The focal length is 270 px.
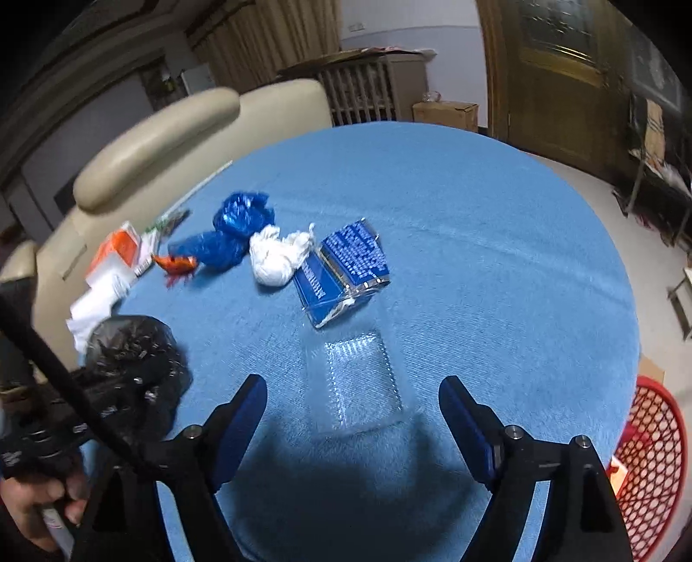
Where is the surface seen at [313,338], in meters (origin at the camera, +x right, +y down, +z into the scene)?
(-0.027, 0.026, 0.204)

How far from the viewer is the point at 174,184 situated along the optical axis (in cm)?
53.6

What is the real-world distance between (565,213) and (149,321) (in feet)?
1.525

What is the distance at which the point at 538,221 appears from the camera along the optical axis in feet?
0.788

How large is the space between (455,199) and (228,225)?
0.264 meters

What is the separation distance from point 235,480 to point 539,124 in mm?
2714

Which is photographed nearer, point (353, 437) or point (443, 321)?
point (353, 437)

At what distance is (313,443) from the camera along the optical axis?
15.3cm

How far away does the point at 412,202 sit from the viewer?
29.8 centimetres

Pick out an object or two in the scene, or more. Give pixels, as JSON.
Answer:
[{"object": "red mesh basket", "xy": [649, 467]}, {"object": "clear plastic tray", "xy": [357, 381]}]

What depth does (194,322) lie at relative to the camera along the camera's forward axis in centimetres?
24.4

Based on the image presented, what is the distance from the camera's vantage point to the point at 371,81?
1459mm

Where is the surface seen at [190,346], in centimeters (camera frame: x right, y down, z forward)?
(-15.5, 4.1, 22.5)

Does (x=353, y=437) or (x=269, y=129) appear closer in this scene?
(x=353, y=437)

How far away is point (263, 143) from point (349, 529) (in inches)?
34.95

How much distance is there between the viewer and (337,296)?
19.9cm

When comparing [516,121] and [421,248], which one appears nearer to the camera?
[421,248]

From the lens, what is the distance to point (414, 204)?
0.295 meters
